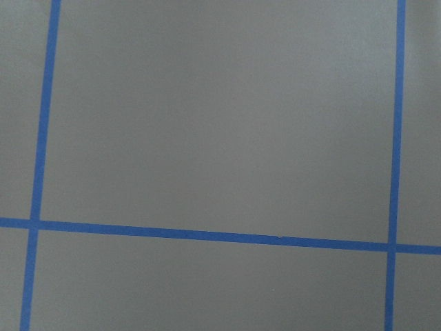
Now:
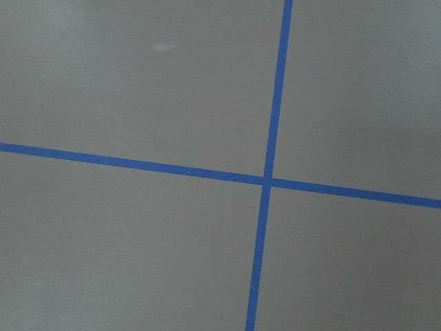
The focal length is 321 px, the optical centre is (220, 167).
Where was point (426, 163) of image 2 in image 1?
[211, 201]
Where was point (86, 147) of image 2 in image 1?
out of view
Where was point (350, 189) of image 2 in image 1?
[139, 231]
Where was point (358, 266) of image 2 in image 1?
[148, 306]
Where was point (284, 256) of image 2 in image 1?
[74, 303]
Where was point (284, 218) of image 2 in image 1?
[74, 265]
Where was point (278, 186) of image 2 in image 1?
[66, 232]
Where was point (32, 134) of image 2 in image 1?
out of view
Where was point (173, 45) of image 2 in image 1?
out of view
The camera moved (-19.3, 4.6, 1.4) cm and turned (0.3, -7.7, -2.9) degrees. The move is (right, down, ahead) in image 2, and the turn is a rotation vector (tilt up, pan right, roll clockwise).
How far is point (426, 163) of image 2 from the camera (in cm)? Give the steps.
Same point in image 1: (211, 201)
Lens distortion: small
Without the rotation = (211, 201) rotated by (-0.3, 7.7, 2.9) degrees = (252, 203)
Shift in x = 252 - 426 = -174 px
Pixels from centre = 252 - 220 = 32 px
Depth = (focal length * move right - pixels from centre * move ahead) / shift = (321 * (-19.3) - 32 * 1.4) / (-174) = (-6195.3 - 44.8) / (-174) = -6240.1 / (-174) = 35.9 cm
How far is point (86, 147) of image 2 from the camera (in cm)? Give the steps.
Same point in image 1: out of view, so can't triangulate
Depth by eye: about 38.6 cm
